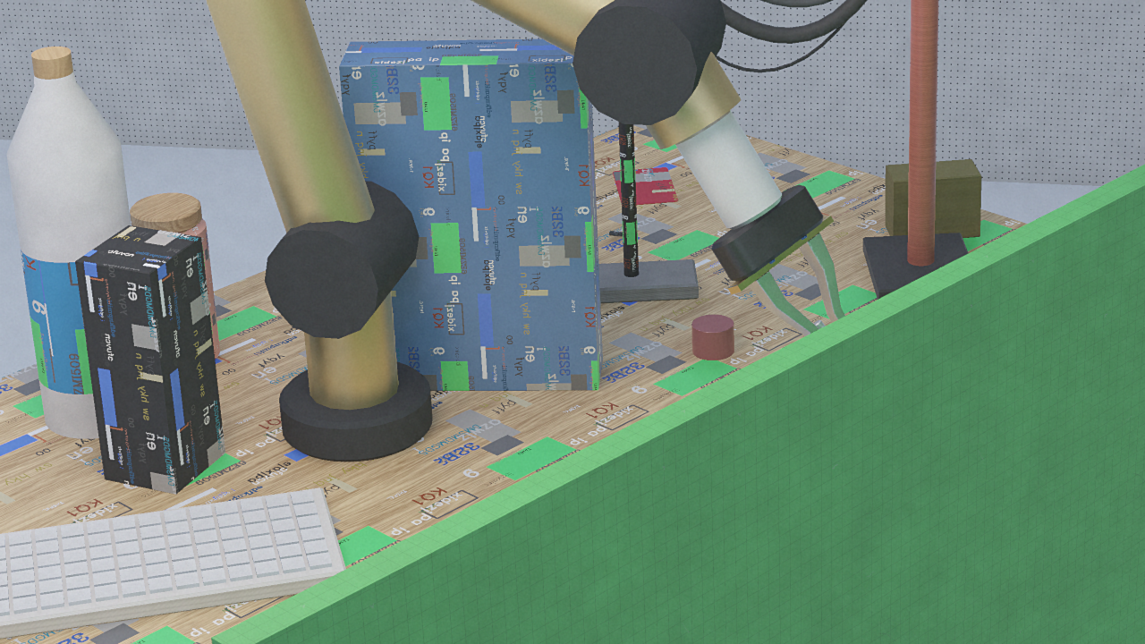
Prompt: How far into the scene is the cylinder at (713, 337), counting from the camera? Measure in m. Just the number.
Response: 2.21

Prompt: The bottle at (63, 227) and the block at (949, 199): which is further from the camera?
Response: block

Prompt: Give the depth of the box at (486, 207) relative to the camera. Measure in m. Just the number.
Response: 2.11

